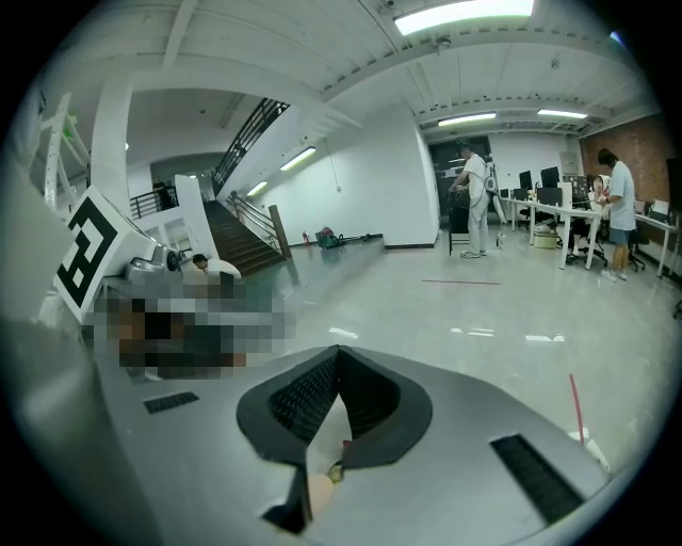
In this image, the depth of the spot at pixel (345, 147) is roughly 3.02 meters.
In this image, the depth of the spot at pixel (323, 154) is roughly 3.36 meters.
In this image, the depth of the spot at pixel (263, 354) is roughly 1.20 meters.
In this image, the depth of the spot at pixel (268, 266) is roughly 3.29 meters.
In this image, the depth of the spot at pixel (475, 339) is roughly 0.88 meters.
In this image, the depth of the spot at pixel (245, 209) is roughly 4.23 meters.
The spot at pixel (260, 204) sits 5.48 meters from the camera.
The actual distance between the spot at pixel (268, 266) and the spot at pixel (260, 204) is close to 3.58 meters.
